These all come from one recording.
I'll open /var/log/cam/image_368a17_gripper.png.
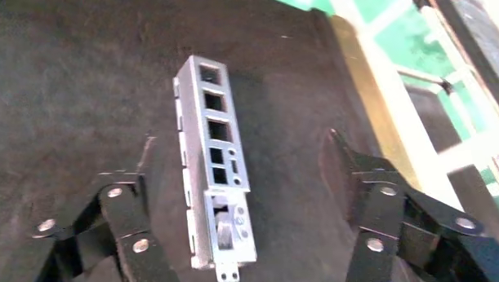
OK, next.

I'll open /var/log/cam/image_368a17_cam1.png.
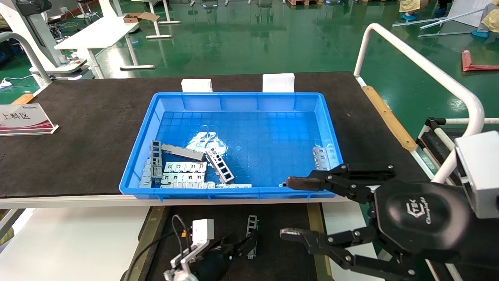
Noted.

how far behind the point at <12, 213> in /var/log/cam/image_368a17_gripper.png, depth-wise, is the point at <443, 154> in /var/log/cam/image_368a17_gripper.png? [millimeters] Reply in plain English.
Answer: Around 444 millimetres, I think.
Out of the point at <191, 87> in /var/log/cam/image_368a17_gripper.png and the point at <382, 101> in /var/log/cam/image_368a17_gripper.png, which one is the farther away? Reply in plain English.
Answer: The point at <382, 101> in /var/log/cam/image_368a17_gripper.png is the more distant one.
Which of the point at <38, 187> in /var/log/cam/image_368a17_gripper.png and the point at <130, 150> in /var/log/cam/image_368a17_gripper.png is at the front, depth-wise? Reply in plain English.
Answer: Looks like the point at <38, 187> in /var/log/cam/image_368a17_gripper.png.
